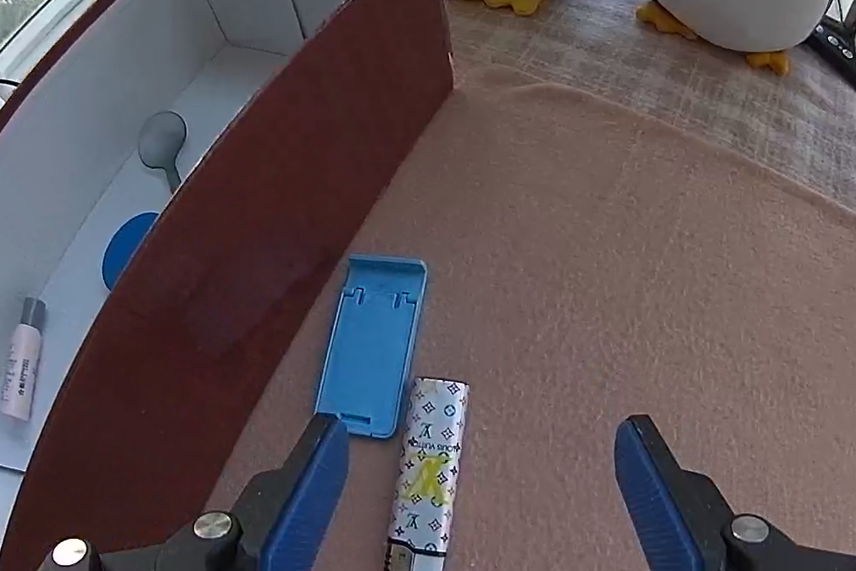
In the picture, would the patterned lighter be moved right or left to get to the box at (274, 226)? Left.
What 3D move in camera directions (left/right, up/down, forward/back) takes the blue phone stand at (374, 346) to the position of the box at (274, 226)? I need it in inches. Left: 1 inch / up: 2 inches / back: 1 inch.
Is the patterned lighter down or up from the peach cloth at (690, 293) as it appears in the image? Down.
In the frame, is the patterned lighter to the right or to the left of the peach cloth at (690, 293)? Left.
